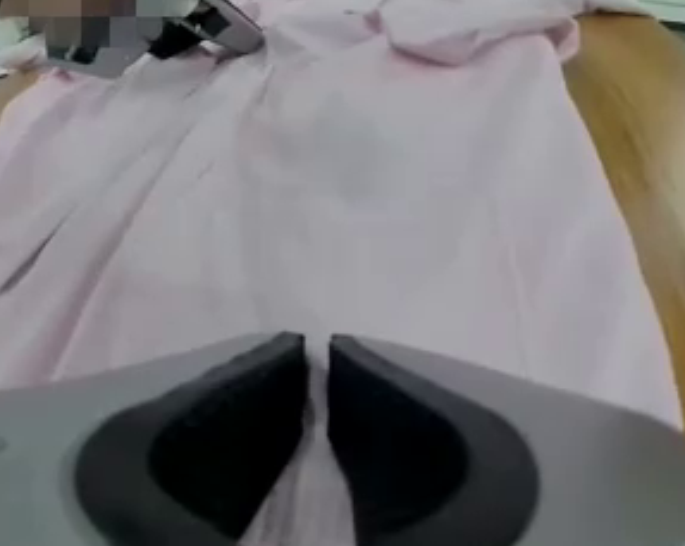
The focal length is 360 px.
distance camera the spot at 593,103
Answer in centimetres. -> 18.1 centimetres
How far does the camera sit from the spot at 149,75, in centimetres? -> 25.6 centimetres
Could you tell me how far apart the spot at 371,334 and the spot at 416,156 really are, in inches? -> 3.4 inches
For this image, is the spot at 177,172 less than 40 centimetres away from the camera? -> yep
